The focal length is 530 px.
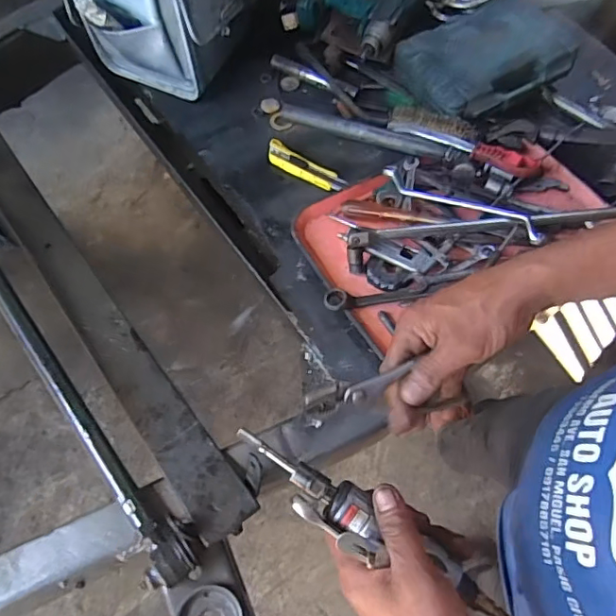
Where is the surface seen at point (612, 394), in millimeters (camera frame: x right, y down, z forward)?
(190, 54, 332)

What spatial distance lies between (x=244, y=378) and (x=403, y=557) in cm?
105.4

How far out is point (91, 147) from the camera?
5.039ft

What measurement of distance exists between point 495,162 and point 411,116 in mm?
154

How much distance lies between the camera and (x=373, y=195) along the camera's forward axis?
2.583ft

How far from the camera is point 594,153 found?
2.547 feet

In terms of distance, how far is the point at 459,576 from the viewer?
1.204ft

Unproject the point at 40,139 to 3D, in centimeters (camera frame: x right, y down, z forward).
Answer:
(-80.0, -50.4, 158.8)

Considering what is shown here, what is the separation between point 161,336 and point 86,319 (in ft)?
2.09

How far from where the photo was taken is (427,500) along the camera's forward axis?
1.25m

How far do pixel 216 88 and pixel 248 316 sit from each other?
646 mm

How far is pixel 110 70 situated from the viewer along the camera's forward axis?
907mm

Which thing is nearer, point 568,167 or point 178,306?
point 568,167

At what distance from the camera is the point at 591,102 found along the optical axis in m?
0.84

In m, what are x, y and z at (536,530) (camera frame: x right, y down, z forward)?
(0.151, 0.148, 0.352)

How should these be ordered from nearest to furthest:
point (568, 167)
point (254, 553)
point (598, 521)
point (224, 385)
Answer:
point (598, 521) < point (568, 167) < point (254, 553) < point (224, 385)

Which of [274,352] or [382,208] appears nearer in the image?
[382,208]

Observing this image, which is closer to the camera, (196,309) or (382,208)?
(382,208)

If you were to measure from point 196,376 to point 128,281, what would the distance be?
0.36 m

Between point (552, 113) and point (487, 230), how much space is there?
10.04 inches

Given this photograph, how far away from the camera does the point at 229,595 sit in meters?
0.57

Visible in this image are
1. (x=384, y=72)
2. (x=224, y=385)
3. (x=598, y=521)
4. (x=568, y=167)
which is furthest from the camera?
(x=224, y=385)

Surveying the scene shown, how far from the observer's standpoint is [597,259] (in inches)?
14.86
